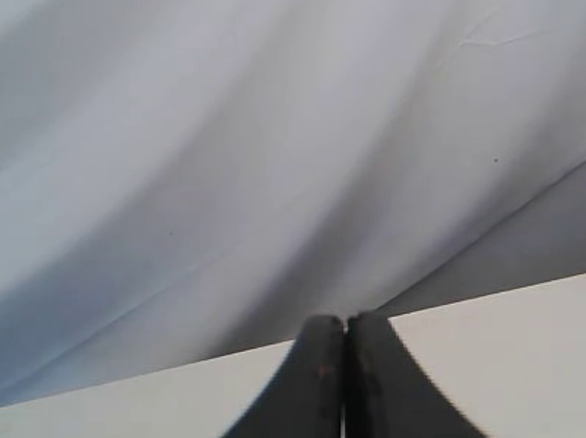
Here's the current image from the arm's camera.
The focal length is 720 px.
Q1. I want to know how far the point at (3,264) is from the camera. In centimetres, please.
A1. 70.5 centimetres

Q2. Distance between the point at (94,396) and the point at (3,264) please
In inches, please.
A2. 8.5 inches

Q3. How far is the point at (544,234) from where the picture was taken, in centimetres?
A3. 72.9 centimetres

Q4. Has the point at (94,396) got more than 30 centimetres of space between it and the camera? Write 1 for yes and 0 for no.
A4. 1

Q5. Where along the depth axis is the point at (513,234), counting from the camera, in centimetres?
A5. 73.2 centimetres

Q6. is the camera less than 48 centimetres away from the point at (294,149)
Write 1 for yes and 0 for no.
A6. 0

